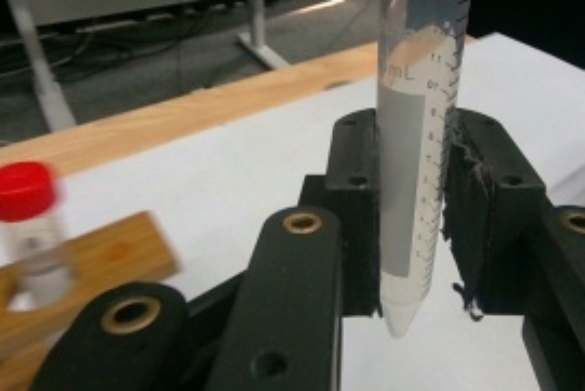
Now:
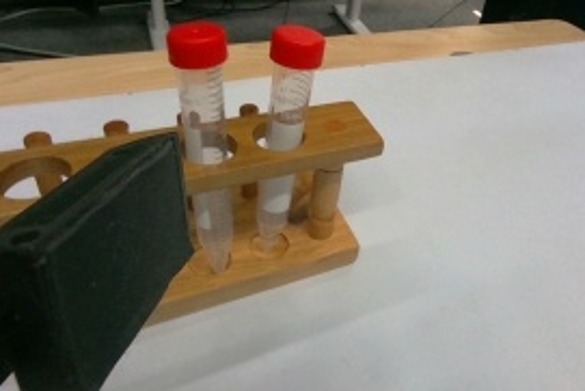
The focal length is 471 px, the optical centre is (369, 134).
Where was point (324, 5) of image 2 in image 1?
[228, 36]
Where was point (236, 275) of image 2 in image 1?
out of view
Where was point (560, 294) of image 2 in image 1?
[435, 354]
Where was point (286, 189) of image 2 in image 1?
hidden
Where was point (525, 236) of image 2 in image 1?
hidden
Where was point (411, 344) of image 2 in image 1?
out of view
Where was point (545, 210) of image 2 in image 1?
hidden
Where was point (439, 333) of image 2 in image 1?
out of view
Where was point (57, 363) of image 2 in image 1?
on the gripper
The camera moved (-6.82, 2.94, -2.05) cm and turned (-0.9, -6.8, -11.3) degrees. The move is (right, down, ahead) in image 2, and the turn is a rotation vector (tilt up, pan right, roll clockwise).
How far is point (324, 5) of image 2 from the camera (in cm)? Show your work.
Same point in image 1: (228, 36)
Lens distortion: small
Without the rotation = (228, 36) rotated by (0.9, 6.8, 11.3) degrees = (308, 11)
Disparity in x = 308 - 324 = -16 px
Pixels from centre = 308 - 369 = -61 px
Depth = (focal length · move right - pixels from centre · move ahead) / disparity = (471 · (-6.82) - (-61) · (-2.05)) / (-16) = (-3212.22 - 125.05) / (-16) = -3337.27 / (-16) = 208.6 cm
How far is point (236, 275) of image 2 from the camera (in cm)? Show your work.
Same point in image 1: out of view, so can't triangulate
Estimated depth ≈ 22.7 cm
